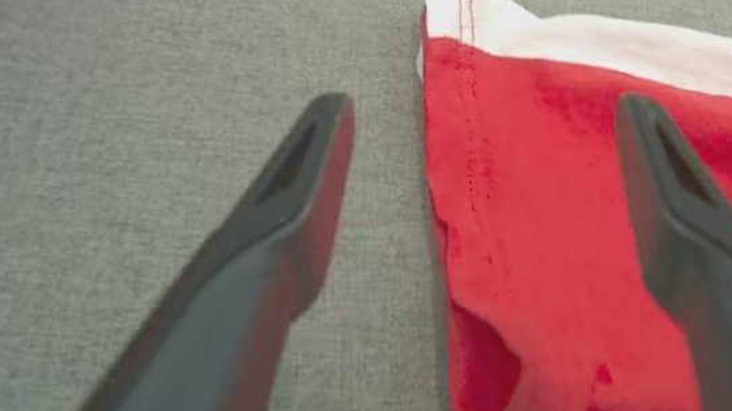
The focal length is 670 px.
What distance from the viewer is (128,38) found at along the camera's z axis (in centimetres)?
20.8

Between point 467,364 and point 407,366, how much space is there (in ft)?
0.049

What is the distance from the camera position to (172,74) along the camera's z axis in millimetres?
202

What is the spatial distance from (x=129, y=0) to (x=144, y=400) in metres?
0.176

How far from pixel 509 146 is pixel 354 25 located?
69 millimetres

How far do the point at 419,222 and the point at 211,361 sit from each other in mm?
115

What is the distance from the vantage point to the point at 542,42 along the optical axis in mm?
210

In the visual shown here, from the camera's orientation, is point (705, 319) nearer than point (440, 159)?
Yes

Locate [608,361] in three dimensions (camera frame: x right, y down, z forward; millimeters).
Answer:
(56, 36, 156)

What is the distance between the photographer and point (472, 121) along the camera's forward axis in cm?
19.4

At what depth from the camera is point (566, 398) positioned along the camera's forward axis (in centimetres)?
14.9

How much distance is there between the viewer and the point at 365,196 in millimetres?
188

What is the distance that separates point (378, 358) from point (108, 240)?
0.235 ft

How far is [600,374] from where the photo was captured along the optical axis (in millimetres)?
154

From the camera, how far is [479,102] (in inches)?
7.81

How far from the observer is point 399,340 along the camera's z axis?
0.170m

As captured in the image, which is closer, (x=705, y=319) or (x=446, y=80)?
(x=705, y=319)

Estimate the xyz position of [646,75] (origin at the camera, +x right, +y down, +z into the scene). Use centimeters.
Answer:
(9.2, -4.1, 20.6)

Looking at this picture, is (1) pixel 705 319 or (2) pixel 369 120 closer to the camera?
(1) pixel 705 319

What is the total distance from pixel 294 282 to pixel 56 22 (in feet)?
0.527

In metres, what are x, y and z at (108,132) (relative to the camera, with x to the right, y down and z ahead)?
(-0.069, -0.020, 0.190)
